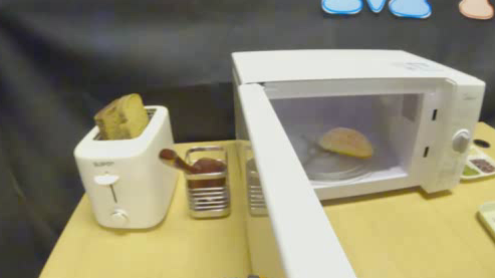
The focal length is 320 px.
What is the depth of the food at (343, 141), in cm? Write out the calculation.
Physical size ~ 11.2 cm
Opposite edges: (322, 137), (373, 147)
Apparent size = sqrt((373 - 322)**2 + (147 - 137)**2) = 52 px
Depth = focal length * physical size / apparent size = 320 * 11.2 / 52 = 68.9 cm
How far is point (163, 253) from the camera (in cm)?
47.5
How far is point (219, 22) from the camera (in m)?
0.736
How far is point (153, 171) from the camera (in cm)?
49.4
